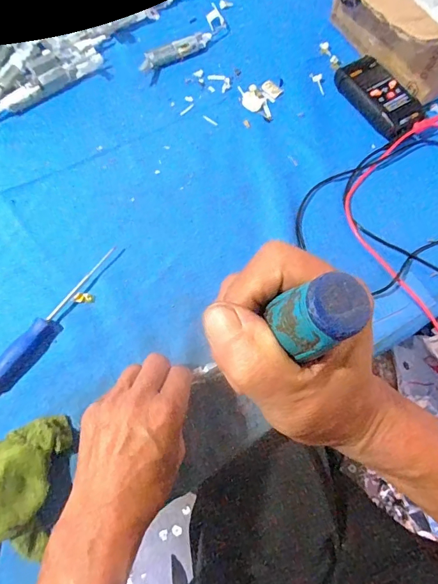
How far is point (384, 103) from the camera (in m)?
0.494
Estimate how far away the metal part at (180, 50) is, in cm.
52.9
